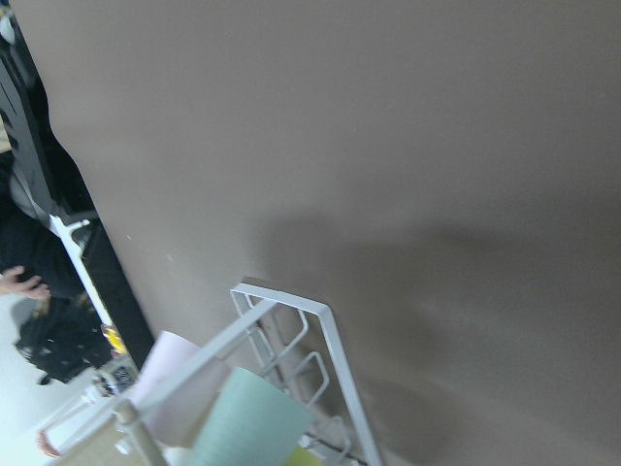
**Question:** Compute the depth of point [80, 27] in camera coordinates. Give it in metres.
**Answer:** Roughly 0.441 metres from the viewpoint.

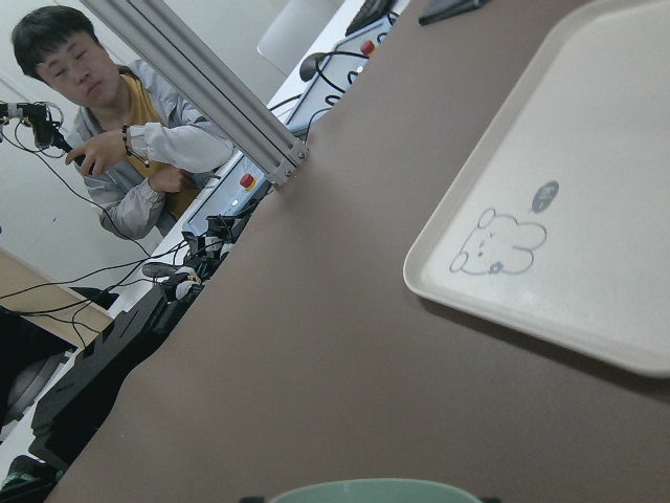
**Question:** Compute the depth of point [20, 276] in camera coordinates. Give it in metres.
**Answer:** Roughly 1.049 metres from the viewpoint.

